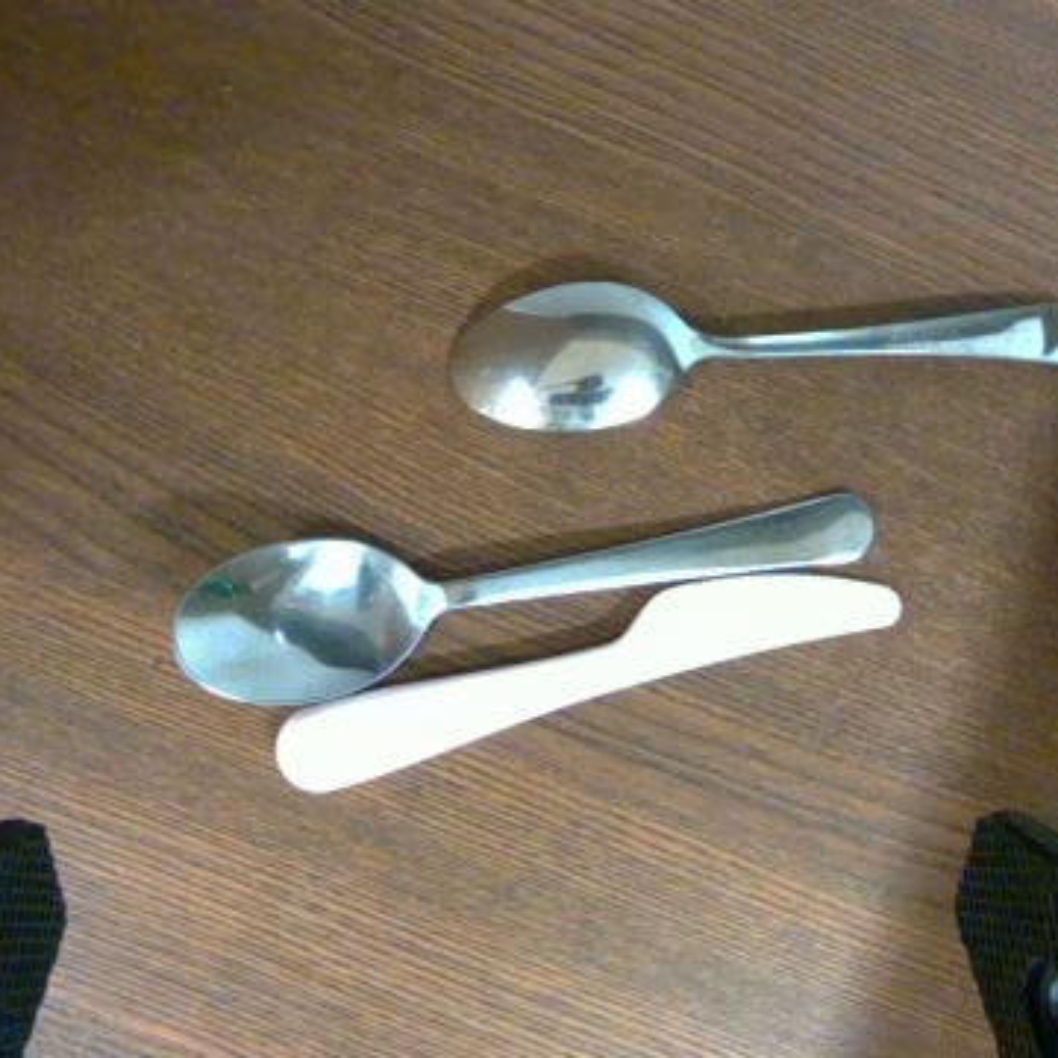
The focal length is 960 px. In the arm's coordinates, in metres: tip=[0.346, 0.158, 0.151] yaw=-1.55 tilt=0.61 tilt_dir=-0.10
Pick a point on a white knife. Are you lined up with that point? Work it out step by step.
White knife: at (360, 736)
Where the gripper would land if it went straight down: (464, 749)
Gap right in the picture ≈ -0.028 m
Gap up in the picture ≈ 0.004 m
Picture right, in the arm's axes = (cos(yaw), sin(yaw)) = (cos(-1.55), sin(-1.55)) = (0.021, -1.000)
Picture up, in the arm's axes = (-sin(yaw), cos(yaw)) = (1.000, 0.021)
Move = gap right × picture right + gap up × picture up = -0.028 × (0.021, -1.000) + 0.004 × (1.000, 0.021) = (0.003, 0.028) m
Goal = tip + move = (0.346, 0.158) + (0.003, 0.028) = (0.349, 0.186) m
Length of the move = √(0.003² + 0.028²) = 0.028 m
Lined up (within 0.02 m)? 0.028 ≥ 0.02, so no
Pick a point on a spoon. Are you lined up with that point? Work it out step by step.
Spoon: at (577, 357)
Where the gripper would land if it went straight down: (464, 749)
Gap right in the picture ≈ 0.029 m
Gap up in the picture ≈ 0.107 m
Picture right, in the arm's axes = (cos(yaw), sin(yaw)) = (cos(-1.55), sin(-1.55)) = (0.021, -1.000)
Picture up, in the arm's axes = (-sin(yaw), cos(yaw)) = (1.000, 0.021)
Move = gap right × picture right + gap up × picture up = 0.029 × (0.021, -1.000) + 0.107 × (1.000, 0.021) = (0.108, -0.027) m
Goal = tip + move = (0.346, 0.158) + (0.108, -0.027) = (0.454, 0.131) m
Length of the move = √(0.108² + (-0.027)²) = 0.111 m
Lined up (within 0.02 m)? 0.111 ≥ 0.02, so no
